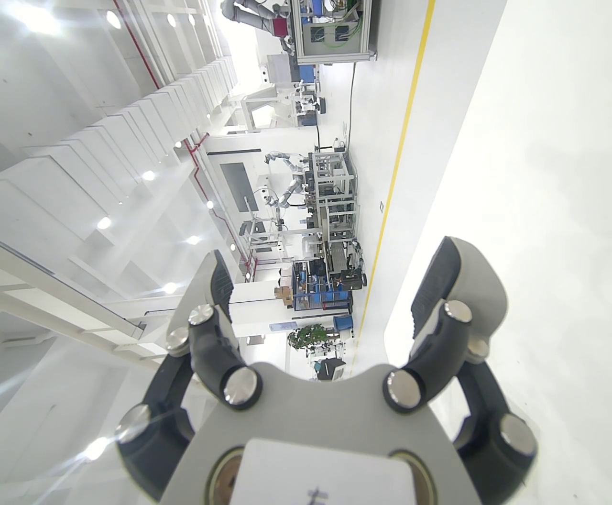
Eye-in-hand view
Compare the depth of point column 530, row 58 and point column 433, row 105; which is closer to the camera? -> point column 530, row 58
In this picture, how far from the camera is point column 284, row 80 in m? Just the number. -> 5.87
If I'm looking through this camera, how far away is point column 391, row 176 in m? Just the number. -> 2.43
